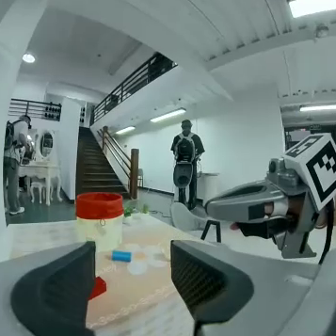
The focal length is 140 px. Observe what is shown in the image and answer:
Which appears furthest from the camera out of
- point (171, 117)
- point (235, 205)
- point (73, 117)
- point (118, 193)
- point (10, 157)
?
point (171, 117)

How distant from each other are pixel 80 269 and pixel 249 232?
23.3 cm

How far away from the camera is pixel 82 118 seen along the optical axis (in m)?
6.23

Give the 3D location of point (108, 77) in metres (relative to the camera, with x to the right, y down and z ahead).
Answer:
(-2.635, -4.426, 5.786)

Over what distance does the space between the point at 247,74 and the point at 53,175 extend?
4122mm

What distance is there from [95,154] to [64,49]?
4290mm

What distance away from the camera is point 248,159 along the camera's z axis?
2878 millimetres

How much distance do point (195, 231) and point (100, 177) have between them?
300.7 centimetres

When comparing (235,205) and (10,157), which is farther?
(10,157)

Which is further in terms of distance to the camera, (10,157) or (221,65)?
(221,65)

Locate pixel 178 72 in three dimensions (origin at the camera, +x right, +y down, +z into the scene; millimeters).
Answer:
(273, -1862, 2540)

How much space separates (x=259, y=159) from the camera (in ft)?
8.94

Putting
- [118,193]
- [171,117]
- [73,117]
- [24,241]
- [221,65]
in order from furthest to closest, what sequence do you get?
[171,117] > [118,193] > [73,117] > [221,65] > [24,241]

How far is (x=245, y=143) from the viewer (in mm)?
2923

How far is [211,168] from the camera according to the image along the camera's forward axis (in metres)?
3.42

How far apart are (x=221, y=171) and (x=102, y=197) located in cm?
308.2

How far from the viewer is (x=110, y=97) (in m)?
5.03

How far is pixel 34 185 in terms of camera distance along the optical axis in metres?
1.91

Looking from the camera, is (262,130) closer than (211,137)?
Yes

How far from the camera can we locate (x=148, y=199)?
355.1 cm

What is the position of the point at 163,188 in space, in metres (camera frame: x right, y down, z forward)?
(-0.133, 0.637, 4.376)

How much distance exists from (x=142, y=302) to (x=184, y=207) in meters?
1.02

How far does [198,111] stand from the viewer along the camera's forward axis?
3675mm
